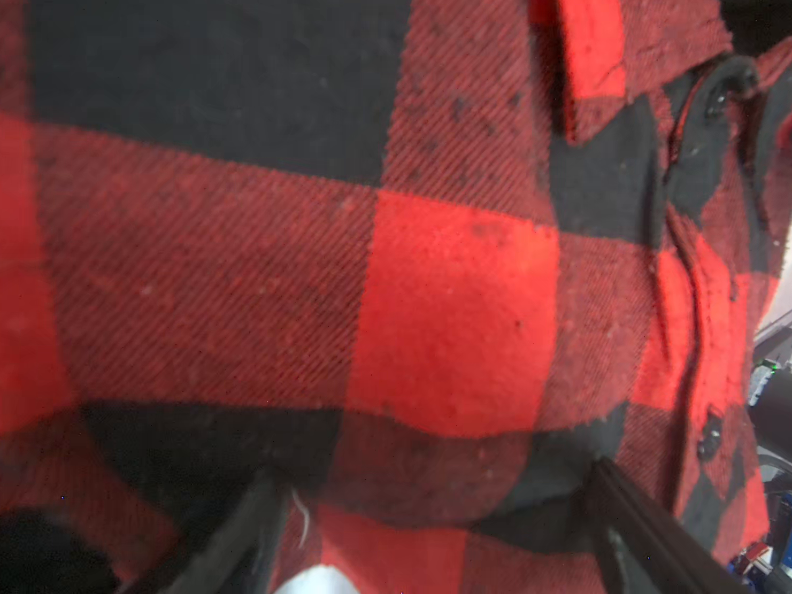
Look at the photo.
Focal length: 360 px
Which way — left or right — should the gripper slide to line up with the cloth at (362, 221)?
left

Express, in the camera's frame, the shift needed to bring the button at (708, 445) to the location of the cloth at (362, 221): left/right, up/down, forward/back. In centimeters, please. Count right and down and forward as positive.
(-9.6, -5.7, -4.3)

